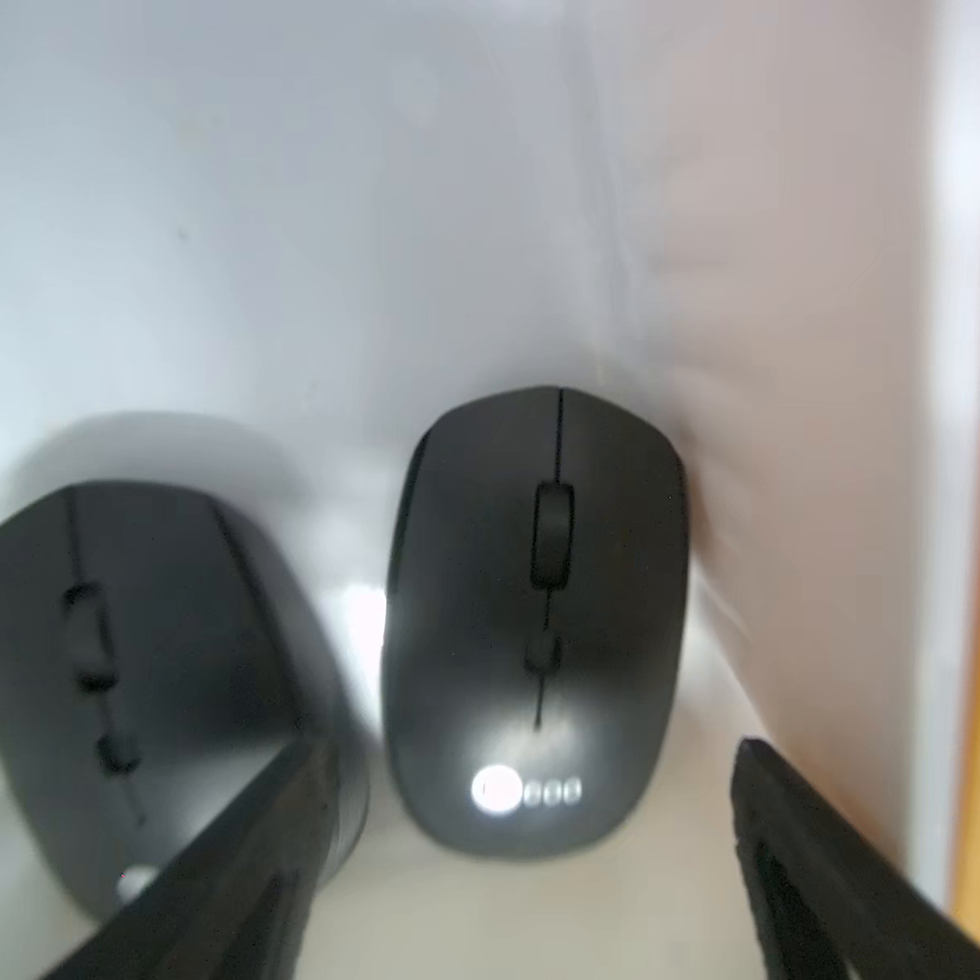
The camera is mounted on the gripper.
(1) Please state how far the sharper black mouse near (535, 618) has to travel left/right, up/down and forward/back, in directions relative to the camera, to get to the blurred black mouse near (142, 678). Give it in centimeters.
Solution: left by 7.3; down by 1.2; forward by 0.5
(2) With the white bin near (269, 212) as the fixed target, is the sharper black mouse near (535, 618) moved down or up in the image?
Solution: up
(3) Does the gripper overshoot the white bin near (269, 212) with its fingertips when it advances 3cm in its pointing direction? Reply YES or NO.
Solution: NO.
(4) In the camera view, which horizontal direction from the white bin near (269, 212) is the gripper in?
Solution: right
